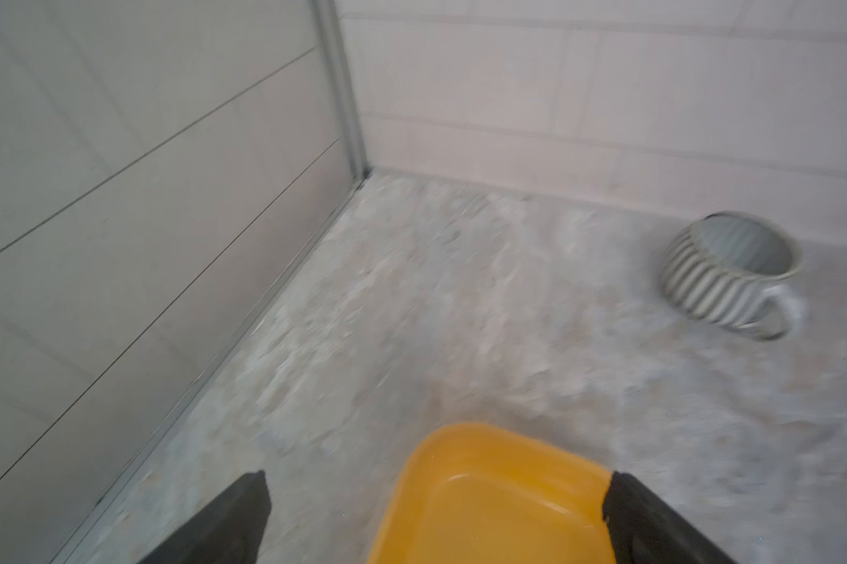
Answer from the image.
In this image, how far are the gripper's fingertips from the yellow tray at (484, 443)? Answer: 182 mm
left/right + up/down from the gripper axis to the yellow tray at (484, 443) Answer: 39 mm right, 127 mm down
